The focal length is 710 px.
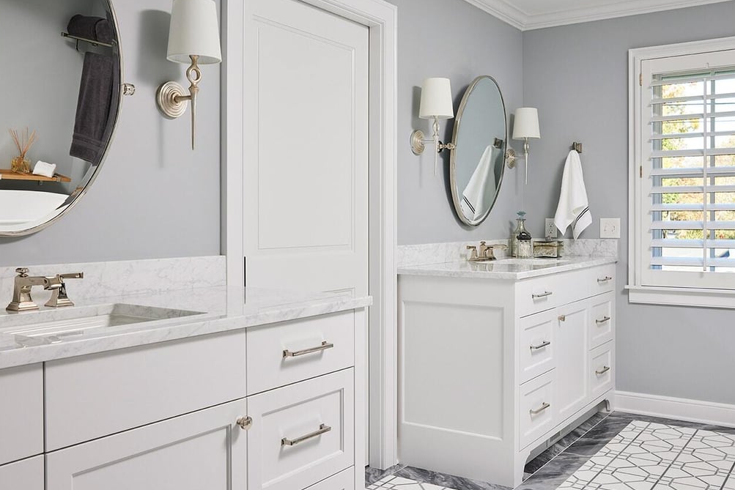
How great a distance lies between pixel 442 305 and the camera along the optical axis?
306cm

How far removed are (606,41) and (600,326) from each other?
5.41 ft

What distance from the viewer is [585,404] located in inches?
142

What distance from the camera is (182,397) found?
150 cm

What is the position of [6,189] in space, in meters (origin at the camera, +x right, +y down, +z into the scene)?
(-0.87, -0.13, 1.72)

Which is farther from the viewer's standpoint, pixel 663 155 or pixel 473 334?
pixel 663 155

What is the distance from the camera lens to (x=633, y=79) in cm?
400

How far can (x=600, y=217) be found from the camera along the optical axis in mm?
4136

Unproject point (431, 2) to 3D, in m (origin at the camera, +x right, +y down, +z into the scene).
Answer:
(0.31, -1.17, 3.41)

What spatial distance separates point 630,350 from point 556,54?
1800mm

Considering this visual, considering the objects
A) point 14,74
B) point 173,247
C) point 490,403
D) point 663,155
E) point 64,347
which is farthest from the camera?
point 663,155

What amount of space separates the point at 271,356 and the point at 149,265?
0.58m

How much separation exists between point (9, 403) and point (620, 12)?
383cm

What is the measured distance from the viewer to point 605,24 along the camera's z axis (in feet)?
13.4

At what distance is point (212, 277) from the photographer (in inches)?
89.6

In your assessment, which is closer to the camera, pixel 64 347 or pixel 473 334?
pixel 64 347

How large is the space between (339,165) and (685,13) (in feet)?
7.50

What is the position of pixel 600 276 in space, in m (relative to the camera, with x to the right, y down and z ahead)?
(1.25, 0.17, 3.82)

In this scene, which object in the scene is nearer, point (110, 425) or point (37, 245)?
point (110, 425)

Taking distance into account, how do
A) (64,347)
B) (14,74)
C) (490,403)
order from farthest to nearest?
(490,403) → (14,74) → (64,347)

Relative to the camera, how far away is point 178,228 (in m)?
2.17

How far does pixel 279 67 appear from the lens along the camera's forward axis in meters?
2.63

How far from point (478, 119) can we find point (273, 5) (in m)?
1.48
